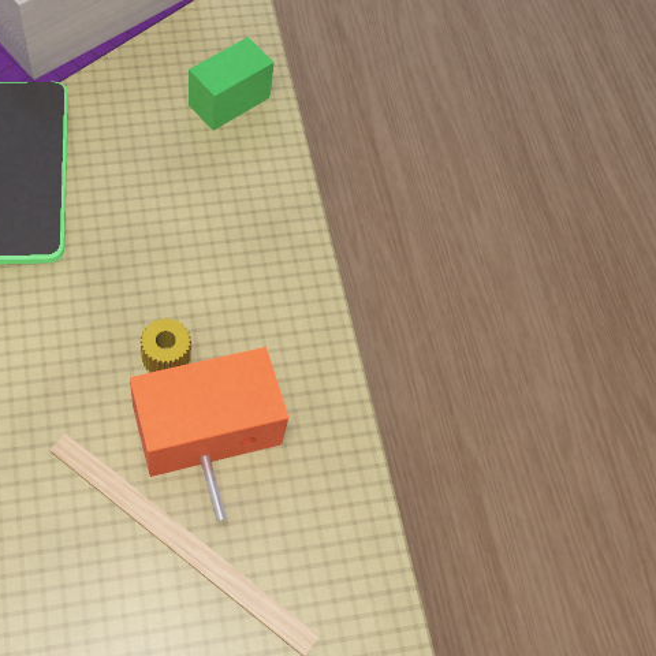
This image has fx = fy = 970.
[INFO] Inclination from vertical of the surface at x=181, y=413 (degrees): 90
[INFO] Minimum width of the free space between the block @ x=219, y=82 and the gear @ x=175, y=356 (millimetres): 159
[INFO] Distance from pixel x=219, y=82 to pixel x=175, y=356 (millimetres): 196
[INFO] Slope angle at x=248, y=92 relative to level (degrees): 90
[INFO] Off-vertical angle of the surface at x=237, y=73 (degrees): 89
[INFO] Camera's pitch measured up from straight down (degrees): 29
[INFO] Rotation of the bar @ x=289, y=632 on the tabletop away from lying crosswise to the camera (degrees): 36
